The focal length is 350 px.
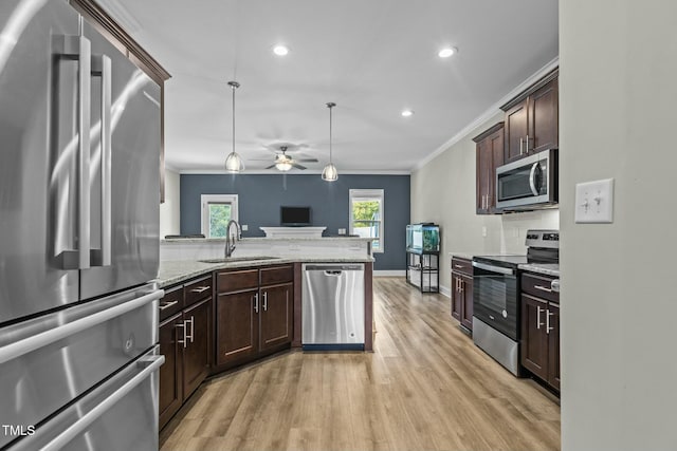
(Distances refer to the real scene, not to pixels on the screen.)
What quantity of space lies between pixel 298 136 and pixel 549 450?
509cm

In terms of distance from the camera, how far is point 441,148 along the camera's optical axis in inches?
255

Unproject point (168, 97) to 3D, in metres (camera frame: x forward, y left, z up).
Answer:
(4.14, 2.00, 1.51)

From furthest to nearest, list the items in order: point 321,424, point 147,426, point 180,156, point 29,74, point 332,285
point 180,156 → point 332,285 → point 321,424 → point 147,426 → point 29,74

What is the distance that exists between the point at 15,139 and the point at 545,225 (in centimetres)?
388

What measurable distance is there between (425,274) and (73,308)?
252 inches

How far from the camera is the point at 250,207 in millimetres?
8930

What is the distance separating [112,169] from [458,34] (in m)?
2.66

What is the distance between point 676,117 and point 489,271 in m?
2.77

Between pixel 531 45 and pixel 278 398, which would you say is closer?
pixel 278 398

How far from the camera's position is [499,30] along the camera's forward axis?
265 cm

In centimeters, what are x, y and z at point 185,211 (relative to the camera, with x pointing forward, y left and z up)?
(891, 389, 35)

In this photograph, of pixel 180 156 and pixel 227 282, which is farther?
pixel 180 156

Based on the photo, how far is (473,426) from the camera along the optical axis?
2059 mm

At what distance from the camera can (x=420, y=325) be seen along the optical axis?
4.24 m

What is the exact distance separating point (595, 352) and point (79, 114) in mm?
1404

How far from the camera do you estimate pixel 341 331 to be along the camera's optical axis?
334 centimetres

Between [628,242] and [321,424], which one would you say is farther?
[321,424]

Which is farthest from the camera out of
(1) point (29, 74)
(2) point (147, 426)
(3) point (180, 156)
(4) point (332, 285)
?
(3) point (180, 156)

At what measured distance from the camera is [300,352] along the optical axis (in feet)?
10.9

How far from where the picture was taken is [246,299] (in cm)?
294

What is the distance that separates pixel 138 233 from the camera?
1.18 meters

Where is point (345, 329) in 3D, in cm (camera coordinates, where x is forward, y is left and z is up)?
(334, -7, -99)
